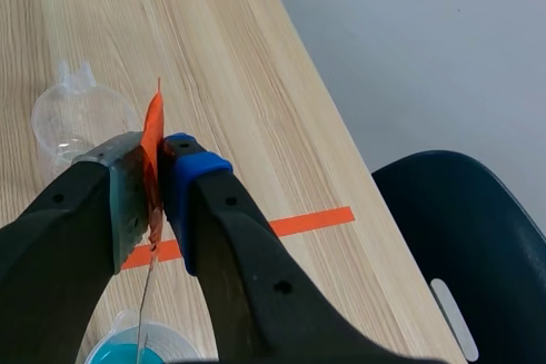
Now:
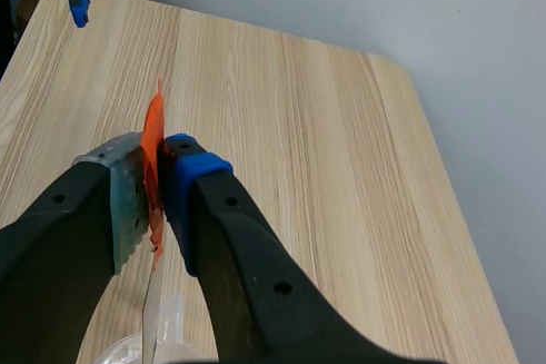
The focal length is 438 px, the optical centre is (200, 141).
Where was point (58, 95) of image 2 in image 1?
out of view
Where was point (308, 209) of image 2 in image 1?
[170, 16]
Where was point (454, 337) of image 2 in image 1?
[287, 84]
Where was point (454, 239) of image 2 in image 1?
[280, 24]
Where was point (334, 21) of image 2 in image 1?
out of view
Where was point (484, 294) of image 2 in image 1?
[304, 56]
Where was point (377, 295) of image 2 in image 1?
[231, 66]
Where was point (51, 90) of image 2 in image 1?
out of view
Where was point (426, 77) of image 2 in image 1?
out of view
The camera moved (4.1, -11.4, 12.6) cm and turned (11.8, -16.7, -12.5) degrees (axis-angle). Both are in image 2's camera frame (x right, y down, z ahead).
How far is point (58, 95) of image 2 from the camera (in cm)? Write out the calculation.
In image 1: out of view, so can't triangulate
Depth by eye ≈ 52.4 cm
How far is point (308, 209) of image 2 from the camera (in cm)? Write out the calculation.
In image 1: (170, 16)
Lens distortion: small
Corrected for the turn = (170, 16) rotated by (-11.8, 16.7, 12.5) degrees = (316, 118)
Parallax in y = 118 - 209 = -91 px
Pixels from centre = 118 - 141 = -23 px
Depth = (focal length * move down - pixels from centre * move ahead) / parallax = (438 * (-11.4) - (-23) * 12.6) / (-91) = (-4993.2 - (-289.8)) / (-91) = -4703.4 / (-91) = 51.7 cm
